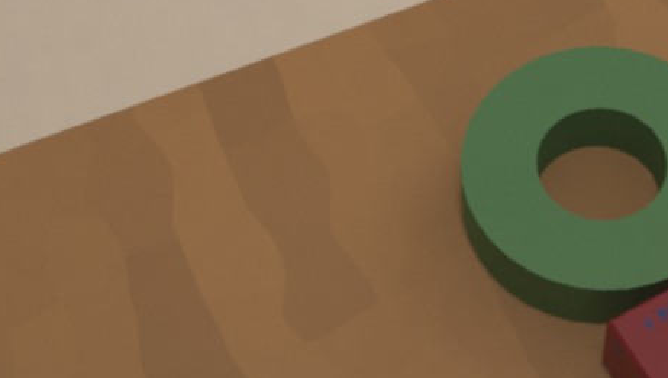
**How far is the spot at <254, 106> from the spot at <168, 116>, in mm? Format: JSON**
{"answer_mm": 23}

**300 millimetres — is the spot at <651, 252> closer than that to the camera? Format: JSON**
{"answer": false}

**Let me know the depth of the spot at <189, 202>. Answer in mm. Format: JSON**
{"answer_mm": 451}

